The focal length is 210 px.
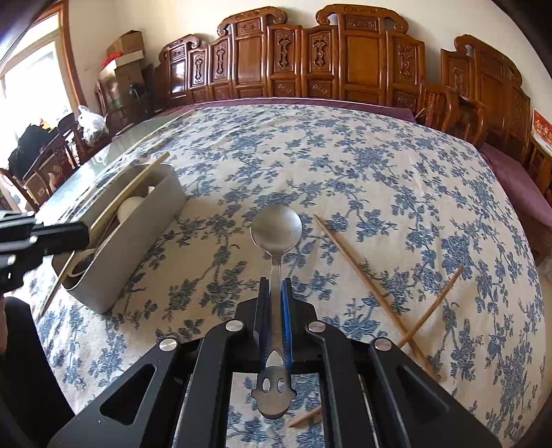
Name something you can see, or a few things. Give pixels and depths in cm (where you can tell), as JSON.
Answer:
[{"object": "bench", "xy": [512, 184]}, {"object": "metal spoon", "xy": [276, 227], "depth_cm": 17.0}, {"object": "crossed chopsticks", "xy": [373, 289], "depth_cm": 16.5}]

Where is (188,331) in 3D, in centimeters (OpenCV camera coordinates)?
(-7.4, 8.5, 15.8)

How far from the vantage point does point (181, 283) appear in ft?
0.63

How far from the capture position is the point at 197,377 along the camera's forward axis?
1.99 inches

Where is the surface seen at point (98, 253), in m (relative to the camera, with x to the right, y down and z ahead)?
(-0.173, 0.020, 0.155)

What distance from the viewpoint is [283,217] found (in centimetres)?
17.4

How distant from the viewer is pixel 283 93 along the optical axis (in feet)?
3.60

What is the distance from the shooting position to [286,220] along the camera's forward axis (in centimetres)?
17.2

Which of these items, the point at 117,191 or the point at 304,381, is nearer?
the point at 304,381

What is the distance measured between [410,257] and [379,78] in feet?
3.74

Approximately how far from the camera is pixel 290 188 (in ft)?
0.89

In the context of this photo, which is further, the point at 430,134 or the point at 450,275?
the point at 430,134

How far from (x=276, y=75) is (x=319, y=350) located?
4.582 ft

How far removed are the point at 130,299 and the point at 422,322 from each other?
0.28 metres

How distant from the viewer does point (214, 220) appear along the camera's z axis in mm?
247

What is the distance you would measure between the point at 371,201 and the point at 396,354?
0.704 feet

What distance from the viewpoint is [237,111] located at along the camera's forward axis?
0.57 meters

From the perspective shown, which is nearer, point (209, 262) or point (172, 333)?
point (172, 333)
